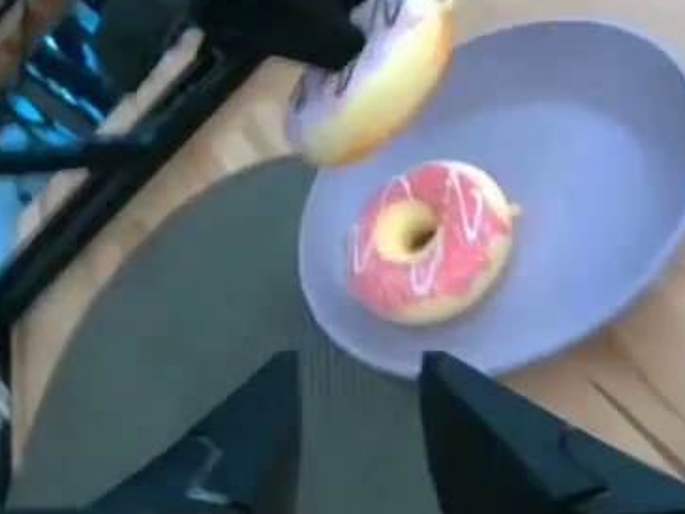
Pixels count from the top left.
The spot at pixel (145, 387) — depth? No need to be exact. Looks like 404 mm.
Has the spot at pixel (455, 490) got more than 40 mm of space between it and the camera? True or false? true
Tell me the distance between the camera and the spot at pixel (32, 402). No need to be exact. About 486 mm from the camera.
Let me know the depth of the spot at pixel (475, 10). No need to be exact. It's about 410 mm away.
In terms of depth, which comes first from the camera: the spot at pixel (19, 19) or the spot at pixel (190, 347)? The spot at pixel (190, 347) is closer to the camera.
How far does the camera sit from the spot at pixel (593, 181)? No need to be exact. Looks like 280 mm.
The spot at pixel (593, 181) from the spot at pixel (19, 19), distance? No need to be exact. 1642 mm
